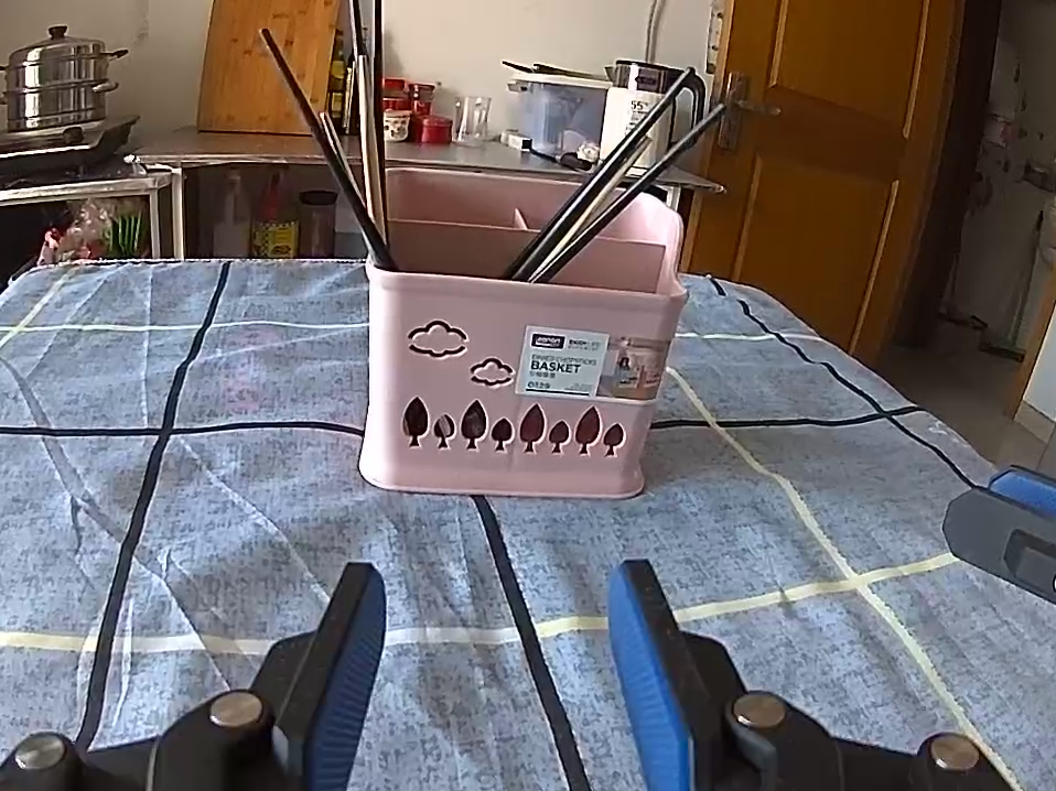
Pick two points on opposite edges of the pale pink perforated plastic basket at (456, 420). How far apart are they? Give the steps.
Actual span ≈ 13.4 cm
Opposite edges: (371, 327), (668, 346)
Span in the image = √((668 − 371)² + (346 − 327)²) = 298 px
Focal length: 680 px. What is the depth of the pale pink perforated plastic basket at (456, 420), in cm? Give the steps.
Distance = focal length × actual span ÷ span in the image = 680 × 13.4 ÷ 298 = 30.6 cm
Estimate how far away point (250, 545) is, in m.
0.266
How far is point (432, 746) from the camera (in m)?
0.198
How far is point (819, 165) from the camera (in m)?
1.477
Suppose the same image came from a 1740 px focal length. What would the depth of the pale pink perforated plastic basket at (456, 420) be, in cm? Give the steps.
Distance = focal length × actual span ÷ span in the image = 1740 × 13.4 ÷ 298 = 78.2 cm
